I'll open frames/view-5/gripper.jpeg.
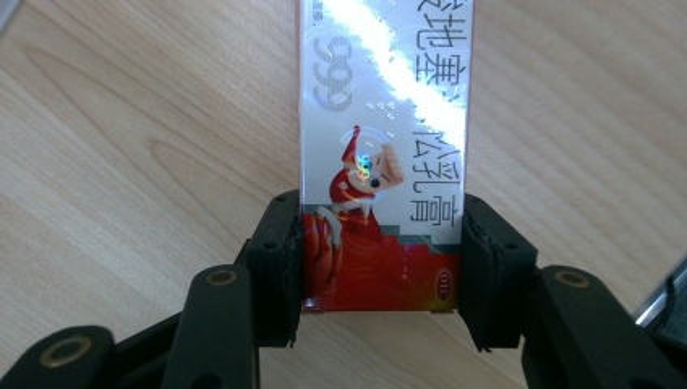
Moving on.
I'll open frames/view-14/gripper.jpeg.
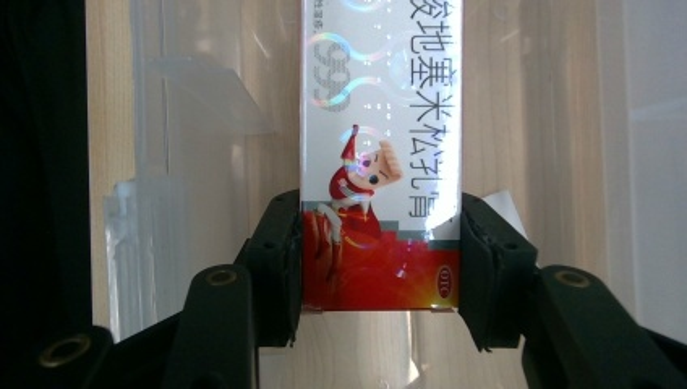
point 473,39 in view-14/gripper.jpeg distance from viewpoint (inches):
8
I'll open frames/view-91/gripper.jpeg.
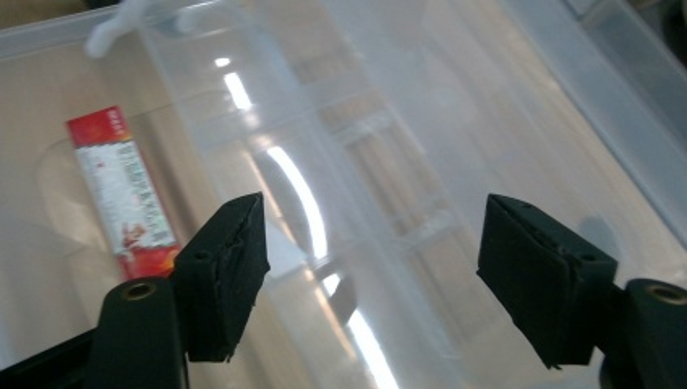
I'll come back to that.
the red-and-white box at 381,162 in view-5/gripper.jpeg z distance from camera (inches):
3
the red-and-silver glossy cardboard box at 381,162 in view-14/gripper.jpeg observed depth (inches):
3
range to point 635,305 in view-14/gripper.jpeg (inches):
8
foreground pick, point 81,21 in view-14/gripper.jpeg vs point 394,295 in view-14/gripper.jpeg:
point 394,295 in view-14/gripper.jpeg
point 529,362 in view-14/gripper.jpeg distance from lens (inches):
3
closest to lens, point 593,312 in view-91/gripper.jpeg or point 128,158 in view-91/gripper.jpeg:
point 593,312 in view-91/gripper.jpeg
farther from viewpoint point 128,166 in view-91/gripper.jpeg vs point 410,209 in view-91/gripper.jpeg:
point 410,209 in view-91/gripper.jpeg
